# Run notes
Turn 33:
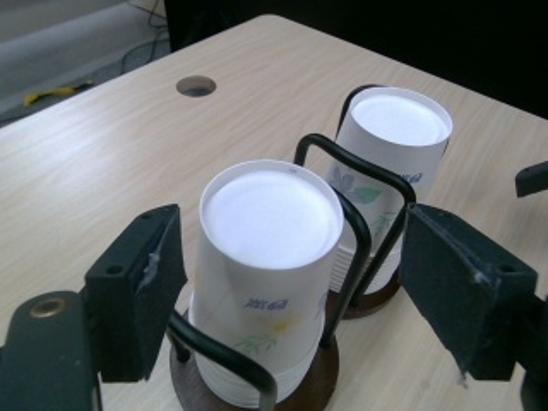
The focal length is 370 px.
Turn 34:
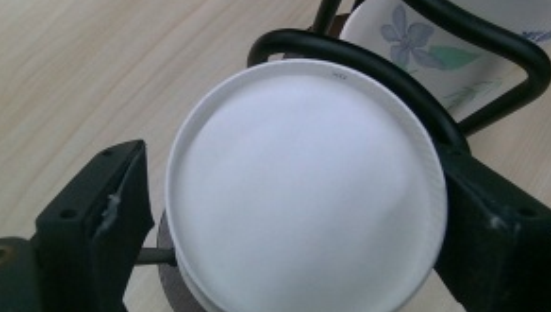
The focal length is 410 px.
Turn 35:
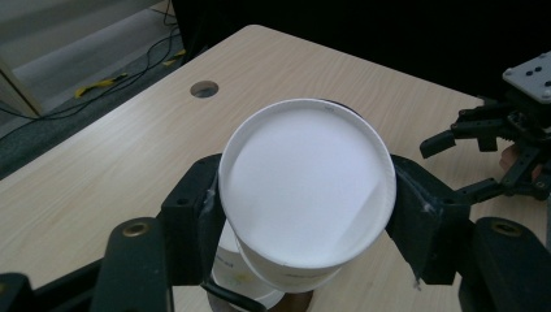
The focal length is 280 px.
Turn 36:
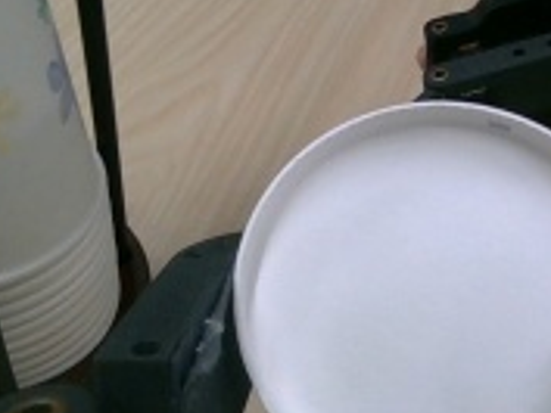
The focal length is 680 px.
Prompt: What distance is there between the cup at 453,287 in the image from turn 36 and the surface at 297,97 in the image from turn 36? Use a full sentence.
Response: Measured point to point, the cup at 453,287 in the image from turn 36 and the surface at 297,97 in the image from turn 36 are 27.7 centimeters apart.

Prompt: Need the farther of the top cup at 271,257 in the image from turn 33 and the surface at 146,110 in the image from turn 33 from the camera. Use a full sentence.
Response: Of the top cup at 271,257 in the image from turn 33 and the surface at 146,110 in the image from turn 33, the one with the larger depth is the surface at 146,110 in the image from turn 33.

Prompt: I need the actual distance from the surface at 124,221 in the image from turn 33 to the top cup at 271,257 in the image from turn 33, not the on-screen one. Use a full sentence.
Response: The straight-line distance between the surface at 124,221 in the image from turn 33 and the top cup at 271,257 in the image from turn 33 is 22.2 centimeters.

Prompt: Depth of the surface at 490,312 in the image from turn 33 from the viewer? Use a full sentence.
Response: The distance from the camera to the surface at 490,312 in the image from turn 33 is 6.7 centimeters.

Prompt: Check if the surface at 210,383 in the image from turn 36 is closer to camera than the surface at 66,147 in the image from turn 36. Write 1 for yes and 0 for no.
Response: 1

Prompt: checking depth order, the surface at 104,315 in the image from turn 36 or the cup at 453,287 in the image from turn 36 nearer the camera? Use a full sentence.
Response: In the depth comparison of the surface at 104,315 in the image from turn 36 and the cup at 453,287 in the image from turn 36, the closer one is the cup at 453,287 in the image from turn 36.

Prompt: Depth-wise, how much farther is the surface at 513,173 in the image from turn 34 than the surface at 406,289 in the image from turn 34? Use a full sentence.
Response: Compared with the surface at 406,289 in the image from turn 34, the surface at 513,173 in the image from turn 34 is farther from the lens by 17.1 centimeters.

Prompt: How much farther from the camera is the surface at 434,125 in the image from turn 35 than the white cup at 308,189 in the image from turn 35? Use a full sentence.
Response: Taking the white cup at 308,189 in the image from turn 35 as the reference, the surface at 434,125 in the image from turn 35 is farther away by 36.0 centimeters.

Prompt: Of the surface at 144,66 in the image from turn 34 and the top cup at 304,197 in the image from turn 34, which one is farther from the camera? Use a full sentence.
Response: Ranking the top cup at 304,197 in the image from turn 34 and the surface at 144,66 in the image from turn 34 by depth, the farther comes out as the surface at 144,66 in the image from turn 34.

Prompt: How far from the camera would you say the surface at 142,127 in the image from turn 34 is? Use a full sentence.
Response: The surface at 142,127 in the image from turn 34 lies at roughly 22.7 centimeters from the camera.

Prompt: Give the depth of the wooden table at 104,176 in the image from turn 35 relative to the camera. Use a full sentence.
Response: Along the camera's viewing axis, the wooden table at 104,176 in the image from turn 35 is 37.2 centimeters out.

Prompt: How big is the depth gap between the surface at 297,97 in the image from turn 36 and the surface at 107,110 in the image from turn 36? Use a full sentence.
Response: The extra depth of the surface at 297,97 in the image from turn 36 over the surface at 107,110 in the image from turn 36 is 14.7 centimeters.

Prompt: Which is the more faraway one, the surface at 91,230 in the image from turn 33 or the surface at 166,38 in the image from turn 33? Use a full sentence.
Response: Given the surface at 91,230 in the image from turn 33 and the surface at 166,38 in the image from turn 33, the farther one from the lens is the surface at 166,38 in the image from turn 33.

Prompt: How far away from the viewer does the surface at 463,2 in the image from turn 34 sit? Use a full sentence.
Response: The surface at 463,2 in the image from turn 34 has a depth from the camera of 11.8 centimeters.

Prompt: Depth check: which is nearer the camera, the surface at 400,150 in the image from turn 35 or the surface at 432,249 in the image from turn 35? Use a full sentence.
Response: Looking at the surface at 400,150 in the image from turn 35 and the surface at 432,249 in the image from turn 35, what sits nearer the lens is the surface at 432,249 in the image from turn 35.

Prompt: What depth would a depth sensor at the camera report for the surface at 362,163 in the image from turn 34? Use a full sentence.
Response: In camera coordinates, the surface at 362,163 in the image from turn 34 has a depth of 7.7 centimeters.

